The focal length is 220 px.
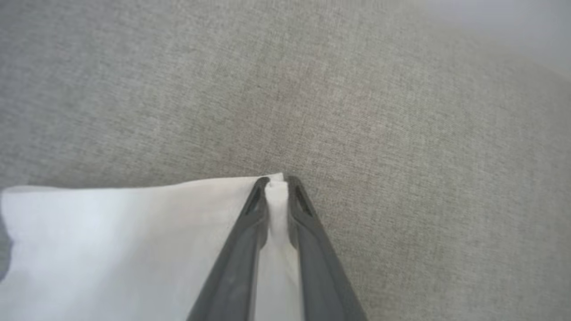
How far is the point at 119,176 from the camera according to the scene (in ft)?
0.256

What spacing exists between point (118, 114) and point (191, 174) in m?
0.035

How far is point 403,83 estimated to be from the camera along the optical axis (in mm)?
99

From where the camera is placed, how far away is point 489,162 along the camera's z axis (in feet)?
0.332

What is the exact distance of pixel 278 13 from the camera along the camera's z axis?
0.095 meters

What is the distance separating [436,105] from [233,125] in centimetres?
9.3

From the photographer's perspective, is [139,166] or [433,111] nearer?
[139,166]

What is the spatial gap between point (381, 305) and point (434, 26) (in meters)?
0.136

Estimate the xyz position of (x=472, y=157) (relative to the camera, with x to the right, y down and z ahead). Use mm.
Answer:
(87, -10, 100)

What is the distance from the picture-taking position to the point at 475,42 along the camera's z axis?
111 mm

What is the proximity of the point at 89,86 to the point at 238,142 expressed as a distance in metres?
0.060

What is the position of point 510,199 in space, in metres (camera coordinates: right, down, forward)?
(0.107, 0.010, 0.101)

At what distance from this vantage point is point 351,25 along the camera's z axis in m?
0.100

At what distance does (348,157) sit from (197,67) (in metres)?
0.071

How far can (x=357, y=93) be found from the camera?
0.311 feet

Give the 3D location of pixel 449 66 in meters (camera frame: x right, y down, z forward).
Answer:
(0.081, -0.056, 0.106)

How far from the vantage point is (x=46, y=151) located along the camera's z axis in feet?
0.248

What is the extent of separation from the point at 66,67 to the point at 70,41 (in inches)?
0.45

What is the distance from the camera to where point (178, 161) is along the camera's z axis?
0.081 metres
